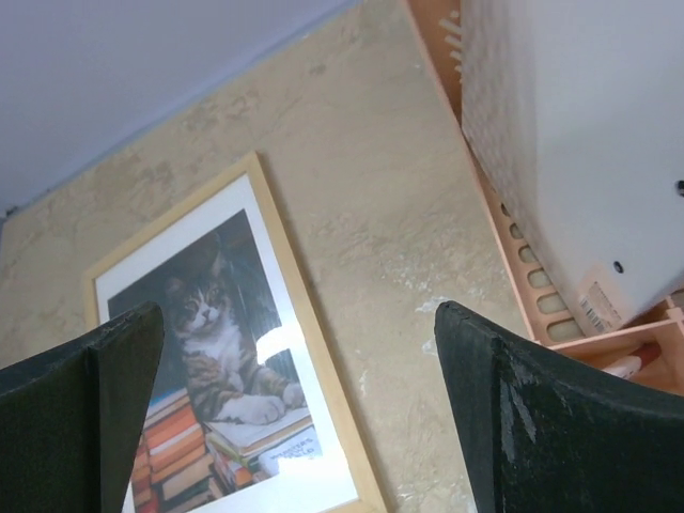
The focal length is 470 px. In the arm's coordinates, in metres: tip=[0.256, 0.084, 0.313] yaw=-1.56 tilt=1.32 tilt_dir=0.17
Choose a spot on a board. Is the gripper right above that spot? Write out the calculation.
Board: at (611, 150)
Where the gripper would land: (484, 395)
Gap right in the picture ~ 0.109 m
Gap up in the picture ~ 0.095 m
Picture right, in the arm's axes = (cos(yaw), sin(yaw)) = (cos(-1.56), sin(-1.56)) = (0.011, -1.000)
Picture up, in the arm's axes = (-sin(yaw), cos(yaw)) = (1.000, 0.011)
Move = gap right * picture right + gap up * picture up = 0.109 * (0.011, -1.000) + 0.095 * (1.000, 0.011) = (0.096, -0.108) m
Target = tip + move = (0.256, 0.084) + (0.096, -0.108) = (0.352, -0.024) m
Length of the move = sqrt(0.096**2 + (-0.108)**2) = 0.144 m
Lined up (within 0.02 m)? 0.144 >= 0.02, so no
